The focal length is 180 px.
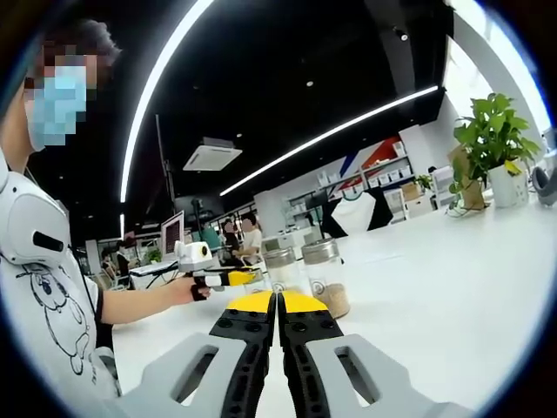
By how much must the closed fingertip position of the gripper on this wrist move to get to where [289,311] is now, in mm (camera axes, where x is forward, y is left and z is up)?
(-44, 5, 3)

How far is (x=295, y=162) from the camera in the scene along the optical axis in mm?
5275

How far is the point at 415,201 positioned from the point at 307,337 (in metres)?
2.817

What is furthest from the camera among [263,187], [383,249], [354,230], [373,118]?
[263,187]

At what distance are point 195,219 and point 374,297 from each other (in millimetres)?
2091

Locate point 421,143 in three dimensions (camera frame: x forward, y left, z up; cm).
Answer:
(350.2, -383.4, 173.4)

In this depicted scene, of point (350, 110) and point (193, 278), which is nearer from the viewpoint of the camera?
point (193, 278)

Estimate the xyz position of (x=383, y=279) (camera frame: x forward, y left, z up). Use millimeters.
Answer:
(303, -214, -142)

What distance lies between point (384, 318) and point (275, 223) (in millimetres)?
5443

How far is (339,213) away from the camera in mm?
1198

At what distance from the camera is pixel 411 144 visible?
12.215 ft

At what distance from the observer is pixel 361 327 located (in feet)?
0.610

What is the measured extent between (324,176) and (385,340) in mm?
5508

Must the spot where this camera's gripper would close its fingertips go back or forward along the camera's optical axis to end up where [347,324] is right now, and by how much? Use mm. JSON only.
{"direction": "forward", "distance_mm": 80}

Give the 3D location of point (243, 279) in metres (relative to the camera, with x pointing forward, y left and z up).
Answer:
(0.328, 0.063, -0.133)

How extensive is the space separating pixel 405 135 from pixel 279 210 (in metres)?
4.368

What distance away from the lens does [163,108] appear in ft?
6.388

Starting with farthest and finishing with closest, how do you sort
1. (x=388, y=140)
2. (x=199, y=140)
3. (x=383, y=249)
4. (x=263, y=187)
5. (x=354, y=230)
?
1. (x=263, y=187)
2. (x=388, y=140)
3. (x=199, y=140)
4. (x=354, y=230)
5. (x=383, y=249)

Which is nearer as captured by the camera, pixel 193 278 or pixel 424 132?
pixel 193 278

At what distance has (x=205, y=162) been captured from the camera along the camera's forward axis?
3.402 metres

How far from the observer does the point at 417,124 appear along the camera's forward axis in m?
3.538

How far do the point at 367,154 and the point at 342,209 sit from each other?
434.9cm

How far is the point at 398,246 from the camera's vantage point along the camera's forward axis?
1.571 feet

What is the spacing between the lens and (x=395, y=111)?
3.480 metres

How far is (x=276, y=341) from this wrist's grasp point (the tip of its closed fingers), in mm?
159

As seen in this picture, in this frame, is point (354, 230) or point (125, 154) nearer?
point (354, 230)

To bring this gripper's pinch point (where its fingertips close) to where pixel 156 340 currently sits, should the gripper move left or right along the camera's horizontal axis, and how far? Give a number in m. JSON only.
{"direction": "left", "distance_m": 0.246}
